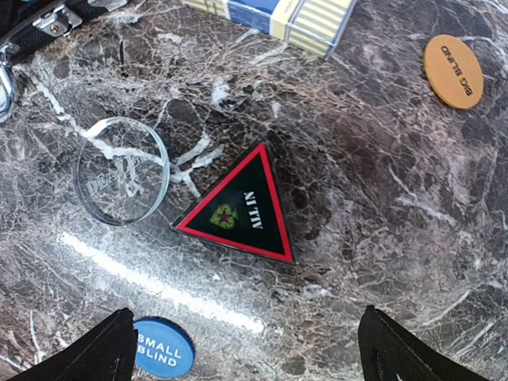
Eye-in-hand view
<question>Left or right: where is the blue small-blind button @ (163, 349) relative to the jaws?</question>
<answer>left</answer>
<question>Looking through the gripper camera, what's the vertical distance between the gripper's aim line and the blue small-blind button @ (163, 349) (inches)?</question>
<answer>down: 2.7</answer>
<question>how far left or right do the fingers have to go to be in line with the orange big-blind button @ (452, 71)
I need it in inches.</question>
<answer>right: 5.0</answer>
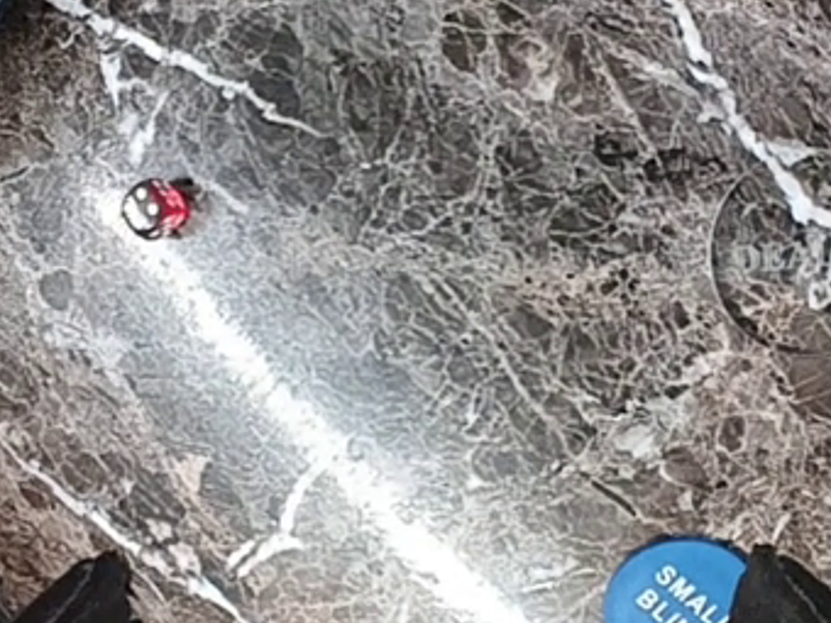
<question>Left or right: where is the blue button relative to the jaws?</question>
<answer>right</answer>
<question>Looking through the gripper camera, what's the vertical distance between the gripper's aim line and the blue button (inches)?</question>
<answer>down: 5.0</answer>
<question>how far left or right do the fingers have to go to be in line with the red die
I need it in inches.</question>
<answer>left: 3.6</answer>
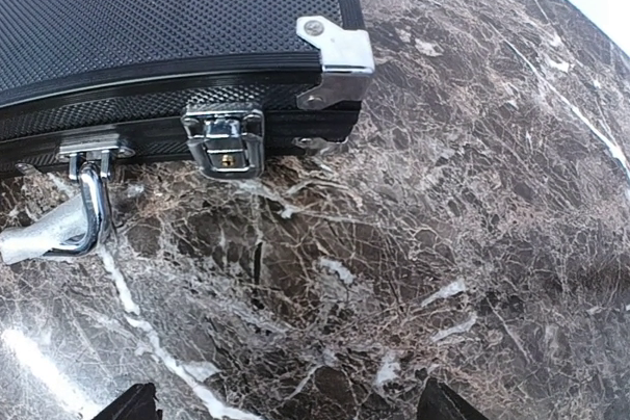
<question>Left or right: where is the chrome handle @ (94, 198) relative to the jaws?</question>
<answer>left</answer>
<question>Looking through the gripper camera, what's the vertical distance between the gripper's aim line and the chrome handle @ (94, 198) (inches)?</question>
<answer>up: 1.7</answer>
